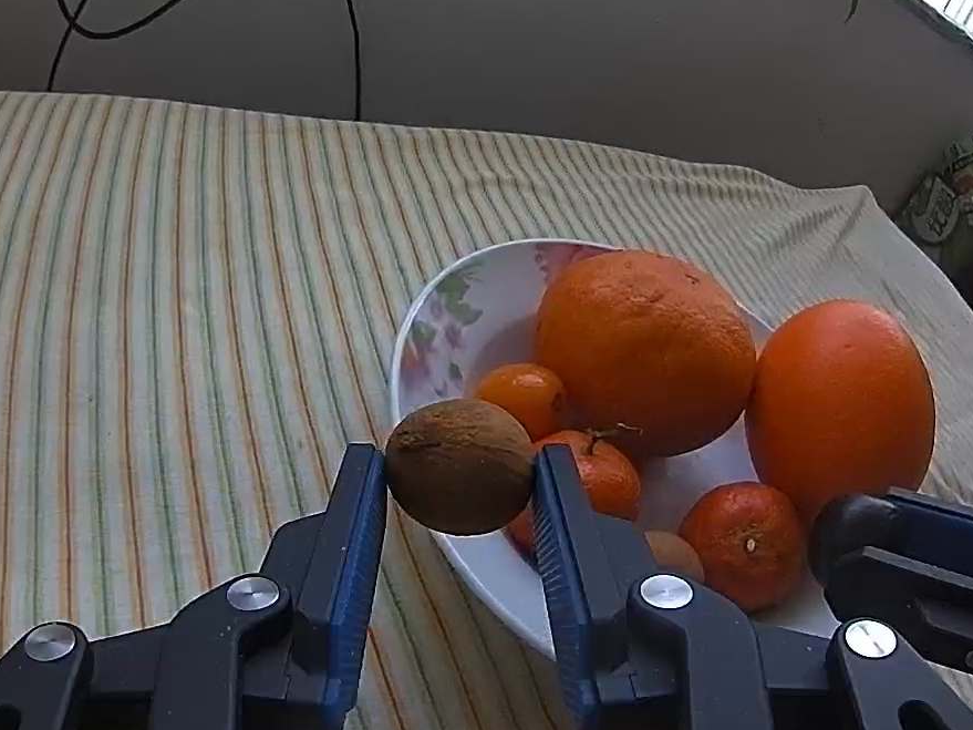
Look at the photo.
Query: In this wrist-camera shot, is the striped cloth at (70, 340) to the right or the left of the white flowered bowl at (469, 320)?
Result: Left.
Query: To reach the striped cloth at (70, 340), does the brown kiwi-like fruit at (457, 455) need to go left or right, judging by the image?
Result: Left.
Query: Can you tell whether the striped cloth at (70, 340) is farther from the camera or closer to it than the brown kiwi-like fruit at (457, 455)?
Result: Farther.
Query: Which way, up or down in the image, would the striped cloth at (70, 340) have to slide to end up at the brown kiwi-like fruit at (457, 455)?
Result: Down.
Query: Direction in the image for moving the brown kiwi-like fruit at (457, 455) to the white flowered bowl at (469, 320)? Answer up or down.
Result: Up.
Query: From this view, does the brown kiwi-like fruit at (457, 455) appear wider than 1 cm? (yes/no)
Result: Yes.
